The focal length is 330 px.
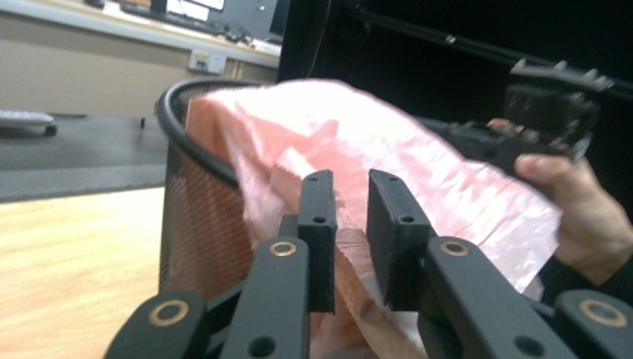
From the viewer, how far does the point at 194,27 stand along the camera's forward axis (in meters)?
1.62

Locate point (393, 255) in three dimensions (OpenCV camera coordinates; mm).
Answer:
(19, 19, 80)

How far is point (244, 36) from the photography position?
1.82 m

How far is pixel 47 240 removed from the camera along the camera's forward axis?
1.327 feet

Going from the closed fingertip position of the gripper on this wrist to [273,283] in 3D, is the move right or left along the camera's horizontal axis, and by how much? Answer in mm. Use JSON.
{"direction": "left", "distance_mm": 18}

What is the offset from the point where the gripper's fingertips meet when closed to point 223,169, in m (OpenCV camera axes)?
(-0.055, -0.012, 0.041)

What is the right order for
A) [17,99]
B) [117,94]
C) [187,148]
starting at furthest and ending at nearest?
[117,94] > [17,99] > [187,148]

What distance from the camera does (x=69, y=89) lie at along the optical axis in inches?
50.19

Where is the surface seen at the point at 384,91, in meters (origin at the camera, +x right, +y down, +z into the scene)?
(0.304, -0.397, 1.471)

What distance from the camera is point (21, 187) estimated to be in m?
1.31

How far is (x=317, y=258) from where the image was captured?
0.262 ft

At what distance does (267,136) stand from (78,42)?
1.45 m

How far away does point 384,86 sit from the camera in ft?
4.80

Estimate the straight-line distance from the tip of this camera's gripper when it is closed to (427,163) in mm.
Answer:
82

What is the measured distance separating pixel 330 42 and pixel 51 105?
1197 millimetres

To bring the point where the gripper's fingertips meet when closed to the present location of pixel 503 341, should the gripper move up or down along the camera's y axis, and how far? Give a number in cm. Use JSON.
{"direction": "down", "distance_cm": 1.7}

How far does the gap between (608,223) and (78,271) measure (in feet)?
1.77

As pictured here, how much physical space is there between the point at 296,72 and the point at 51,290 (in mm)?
1364

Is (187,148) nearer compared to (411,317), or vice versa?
(411,317)

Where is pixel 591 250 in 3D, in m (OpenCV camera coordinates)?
(0.237, 0.061, 0.277)

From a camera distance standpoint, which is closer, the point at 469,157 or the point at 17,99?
the point at 469,157

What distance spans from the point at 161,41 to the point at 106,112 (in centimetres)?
39.5

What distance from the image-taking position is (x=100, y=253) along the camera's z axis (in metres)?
0.41

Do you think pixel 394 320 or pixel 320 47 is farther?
pixel 320 47

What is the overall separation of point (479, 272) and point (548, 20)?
1.26m

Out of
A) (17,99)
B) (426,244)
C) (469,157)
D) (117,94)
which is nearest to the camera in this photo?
(426,244)

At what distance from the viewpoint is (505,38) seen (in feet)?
3.53
